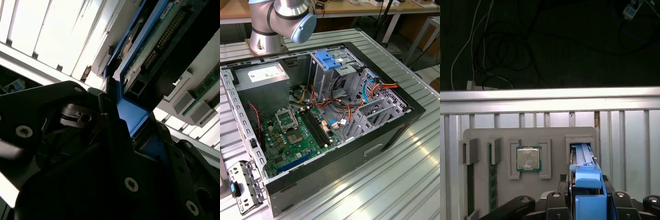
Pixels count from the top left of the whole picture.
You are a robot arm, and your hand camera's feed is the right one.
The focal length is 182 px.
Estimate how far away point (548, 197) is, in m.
0.105
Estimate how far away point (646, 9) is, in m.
1.134
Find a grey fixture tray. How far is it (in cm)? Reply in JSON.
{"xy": [529, 135], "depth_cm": 27.7}
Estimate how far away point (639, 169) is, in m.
0.292
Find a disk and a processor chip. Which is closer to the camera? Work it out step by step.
Disk: pixel (582, 155), depth ≈ 19.9 cm
Processor chip: pixel (528, 159), depth ≈ 26.7 cm
Compare the depths: 19.9 < 26.7
Closer to the camera: disk
